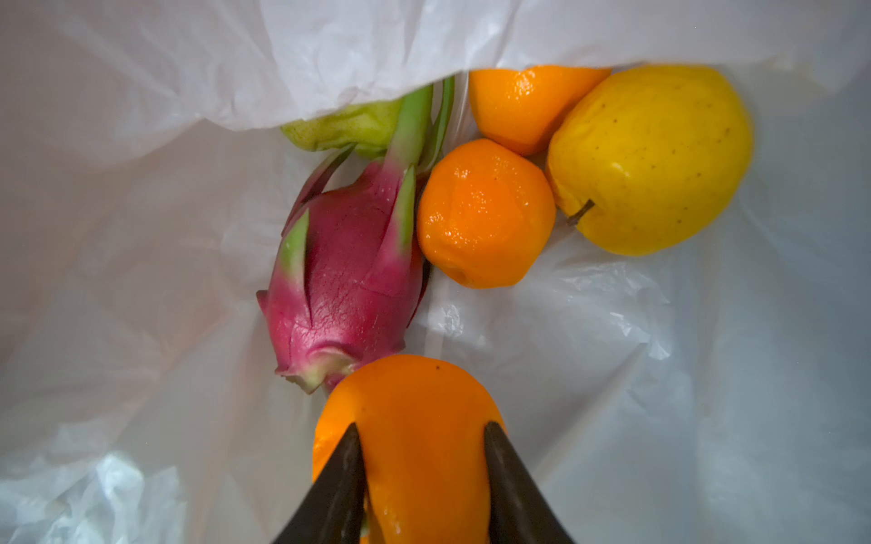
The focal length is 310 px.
Suppose a hand passes sideways just in front of the lens, blocking the yellow fruit located at <651, 146> earlier than the orange located at <488, 208>. From which side, left or right, did it enter? -> right
Which of the dragon fruit located at <340, 301> or the yellow fruit located at <651, 146> has the larger y coordinate if y increases downward in the image? -> the dragon fruit
If the camera had to face the yellow fruit located at <651, 146> squarely, which way would it rotate, left or right? -> right
Put a dot at the midpoint of the orange located at <488, 208> and the dragon fruit located at <340, 301>: is the orange located at <488, 208> to the dot's left or right? -> right
Taking image rows numbered from the bottom, is the row of the dragon fruit located at <340, 301> minus the row of the yellow fruit located at <651, 146> negative or positive? -> negative
